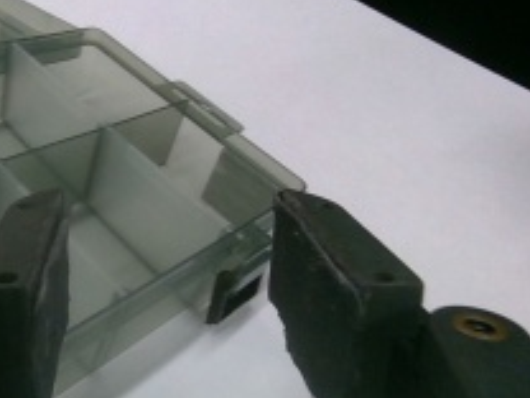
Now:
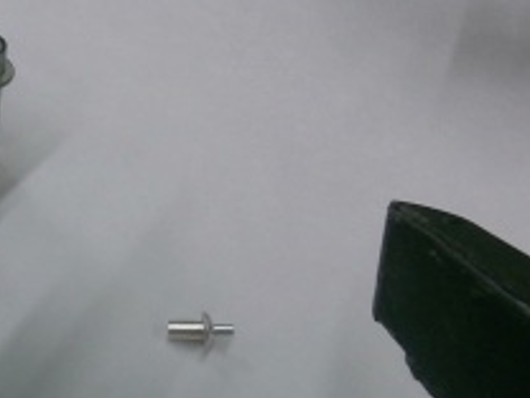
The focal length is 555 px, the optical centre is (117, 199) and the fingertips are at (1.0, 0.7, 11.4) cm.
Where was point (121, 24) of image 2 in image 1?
[333, 169]
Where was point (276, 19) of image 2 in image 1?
[455, 182]
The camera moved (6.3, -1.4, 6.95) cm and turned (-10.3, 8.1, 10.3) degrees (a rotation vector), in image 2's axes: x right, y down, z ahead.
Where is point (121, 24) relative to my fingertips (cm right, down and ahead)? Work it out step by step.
Same point in image 1: (333, 169)
Lens distortion: small
With the camera's turn undone = (333, 169) rotated by (10.3, -8.1, -10.3) degrees = (235, 39)
Disparity in x = 235 - 121 = 114 px
Pixels from centre = 235 - 117 = 118 px
Depth = (focal length × move right - pixels from centre × move ahead) / disparity = (555 × 6.3 - 118 × 6.95) / 114 = (3496.5 - 820.1) / 114 = 2676.4 / 114 = 23.5 cm
Right of the camera = (x - centre x) × depth / focal length = (121 - 117) × 23.5 / 555 = 0.2 cm
Down from the camera = (y - centre y) × depth / focal length = (24 - 199) × 23.5 / 555 = -7.4 cm
From the fingertips = (right, down, depth) - fingertips = (0.2, -7.4, 23.5) - (1.0, 0.7, 11.4) = (-0.8, -8.1, 12.1) cm
Between the fingers? no
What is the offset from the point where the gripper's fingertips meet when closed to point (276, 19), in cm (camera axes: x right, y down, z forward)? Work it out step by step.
Same point in image 1: (455, 182)
Lens distortion: small
With the camera's turn undone = (455, 182) rotated by (10.3, -8.1, -10.3) degrees = (347, 34)
Disparity in x = 347 - 276 = 71 px
Pixels from centre = 347 - 117 = 230 px
Depth = (focal length × move right - pixels from centre × move ahead) / disparity = (555 × 6.3 - 230 × 6.95) / 71 = (3496.5 - 1598.5) / 71 = 1898 / 71 = 26.7 cm
Right of the camera = (x - centre x) × depth / focal length = (276 - 117) × 26.7 / 555 = 7.6 cm
Down from the camera = (y - centre y) × depth / focal length = (19 - 199) × 26.7 / 555 = -8.7 cm
From the fingertips = (right, down, depth) - fingertips = (7.6, -8.7, 26.7) - (1.0, 0.7, 11.4) = (6.6, -9.4, 15.3) cm
Between the fingers? no
